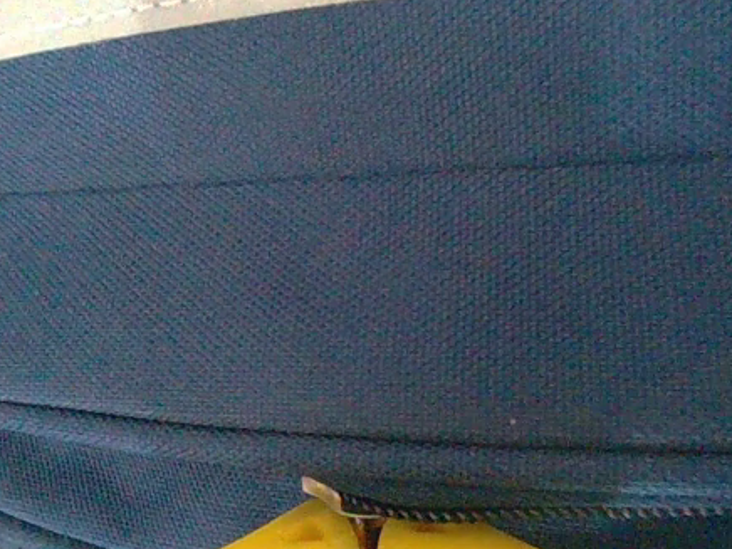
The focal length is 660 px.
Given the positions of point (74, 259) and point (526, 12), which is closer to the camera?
point (526, 12)

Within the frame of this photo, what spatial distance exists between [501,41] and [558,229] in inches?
0.96

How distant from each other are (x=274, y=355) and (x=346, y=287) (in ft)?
0.052

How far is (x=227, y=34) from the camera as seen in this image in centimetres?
8.5

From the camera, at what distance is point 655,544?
104 mm

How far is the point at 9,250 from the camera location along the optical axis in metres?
0.105

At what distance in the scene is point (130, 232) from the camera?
98mm

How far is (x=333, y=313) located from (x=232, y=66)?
0.036 m

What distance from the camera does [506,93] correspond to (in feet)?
0.266

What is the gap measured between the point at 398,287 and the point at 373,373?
1.4cm

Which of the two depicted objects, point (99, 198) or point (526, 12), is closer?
point (526, 12)

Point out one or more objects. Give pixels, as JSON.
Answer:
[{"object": "zip", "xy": [627, 511]}]

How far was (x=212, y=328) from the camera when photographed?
0.320 feet

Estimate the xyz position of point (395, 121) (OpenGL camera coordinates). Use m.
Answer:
(0.004, 0.020, -0.084)

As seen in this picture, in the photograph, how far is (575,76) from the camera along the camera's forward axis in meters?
0.080

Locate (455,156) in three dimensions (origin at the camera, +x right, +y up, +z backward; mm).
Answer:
(12, 15, -85)

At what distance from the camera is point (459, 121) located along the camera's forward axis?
0.273ft
